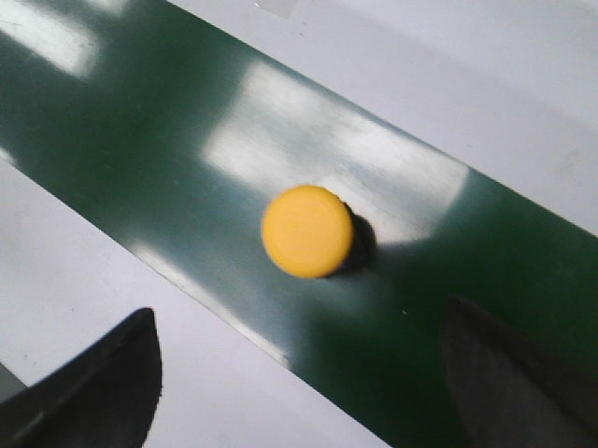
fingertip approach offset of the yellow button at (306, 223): 5.6 centimetres
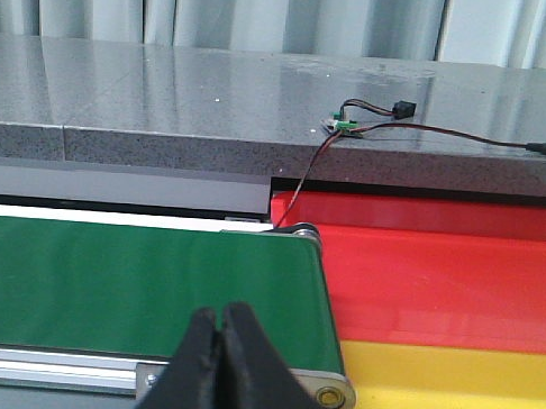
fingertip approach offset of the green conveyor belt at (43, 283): 21.4 centimetres
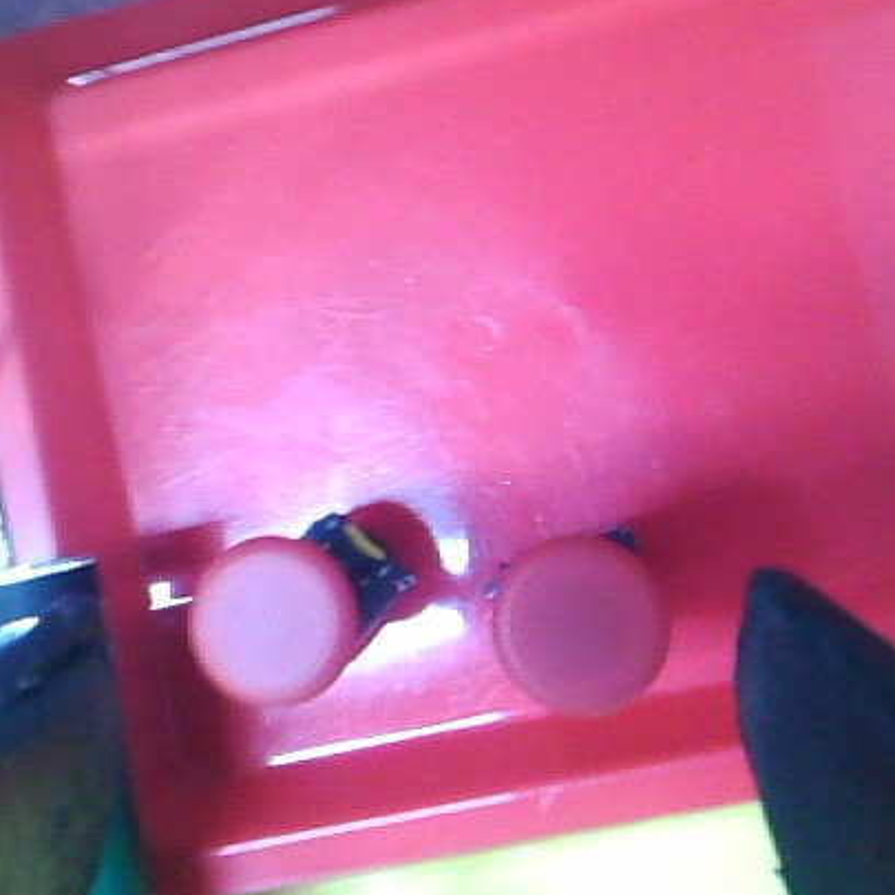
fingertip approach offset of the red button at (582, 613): 10.2 centimetres
